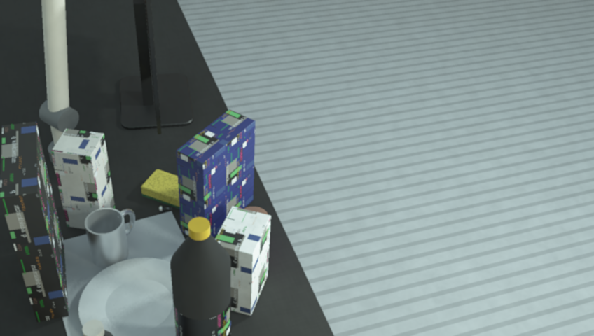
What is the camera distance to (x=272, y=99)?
2.801m

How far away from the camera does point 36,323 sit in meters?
1.177

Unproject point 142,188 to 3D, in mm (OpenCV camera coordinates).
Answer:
(-320, 43, 1417)

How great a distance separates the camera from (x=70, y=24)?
195.3 centimetres

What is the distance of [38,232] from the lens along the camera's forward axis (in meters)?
1.048

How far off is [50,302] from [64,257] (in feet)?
0.444

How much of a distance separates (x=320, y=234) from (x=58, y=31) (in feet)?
3.831

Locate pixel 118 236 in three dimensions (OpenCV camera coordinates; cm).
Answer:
(-32.4, 12.4, 123.8)

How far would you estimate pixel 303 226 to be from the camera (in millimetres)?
2258

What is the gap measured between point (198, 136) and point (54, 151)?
0.841 feet

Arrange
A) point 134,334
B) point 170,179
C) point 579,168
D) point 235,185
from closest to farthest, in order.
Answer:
point 134,334, point 235,185, point 170,179, point 579,168

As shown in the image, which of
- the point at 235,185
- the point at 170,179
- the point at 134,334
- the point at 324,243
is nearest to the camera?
the point at 134,334

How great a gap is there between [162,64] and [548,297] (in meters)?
1.340

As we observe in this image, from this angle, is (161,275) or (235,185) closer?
(161,275)

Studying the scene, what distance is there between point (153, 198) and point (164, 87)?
1.330 feet

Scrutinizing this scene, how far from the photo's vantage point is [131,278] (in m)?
1.255

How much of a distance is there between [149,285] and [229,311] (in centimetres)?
25.5

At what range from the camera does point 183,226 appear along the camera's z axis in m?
1.347

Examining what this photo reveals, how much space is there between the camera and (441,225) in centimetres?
230.2

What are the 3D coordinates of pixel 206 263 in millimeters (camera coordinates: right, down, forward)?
(-126, 134, 959)

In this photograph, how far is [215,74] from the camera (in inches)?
114.80

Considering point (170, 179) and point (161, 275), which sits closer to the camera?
point (161, 275)
